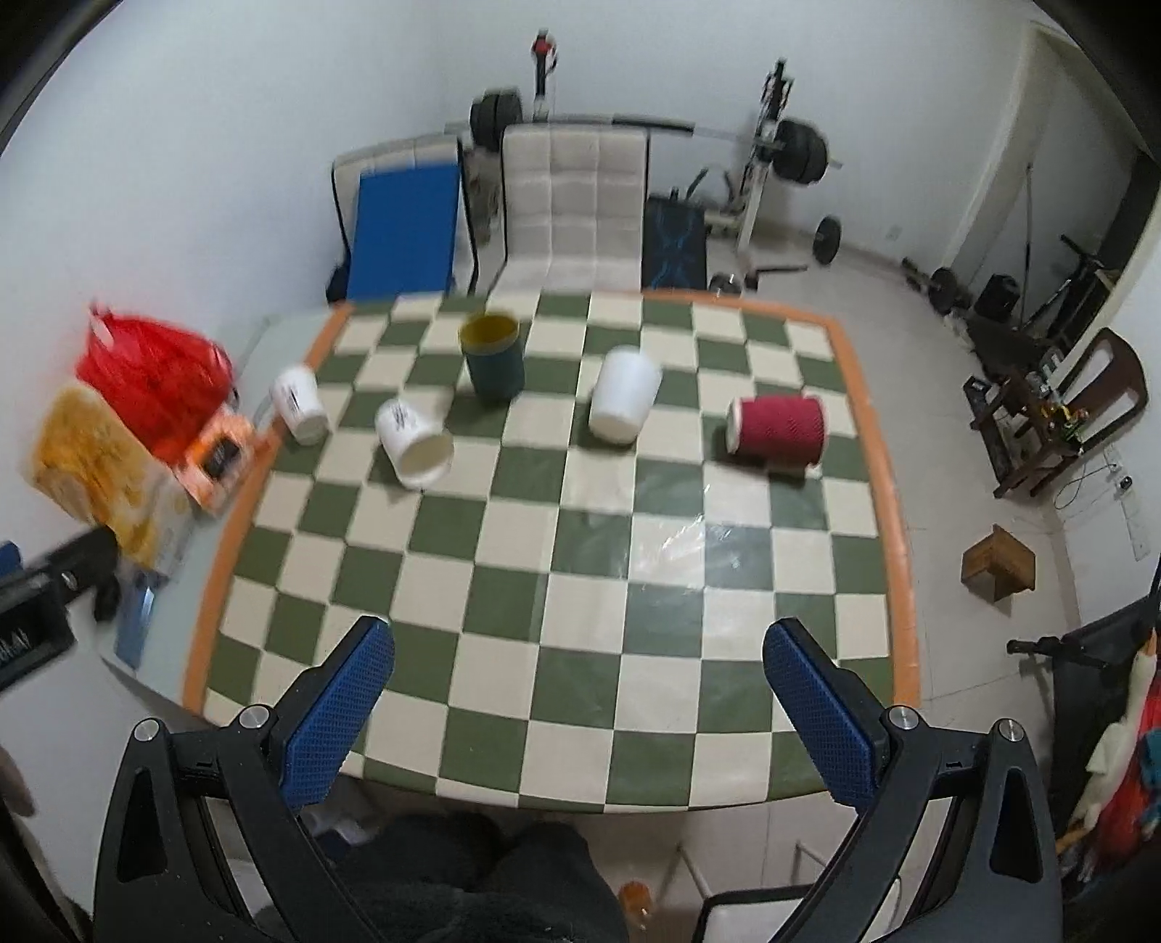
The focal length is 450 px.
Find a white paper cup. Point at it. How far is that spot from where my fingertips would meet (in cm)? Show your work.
Where the fingertips would meet: at (576, 615), depth ≈ 12.9 cm
White paper cup: at (626, 387), depth ≈ 48.8 cm
Ahead = object depth − fingertip depth = 48.8 − 12.9 = 35.9 cm
Right of the fingertips ≈ 5.9 cm
Down from the fingertips ≈ -15.3 cm
Straight-line distance = √(ahead² + right² + down²) = √(35.9² + 5.9² + (-15.3)²) = 39.5 cm
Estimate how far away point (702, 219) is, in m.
1.809
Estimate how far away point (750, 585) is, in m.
0.441
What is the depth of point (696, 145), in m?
1.685
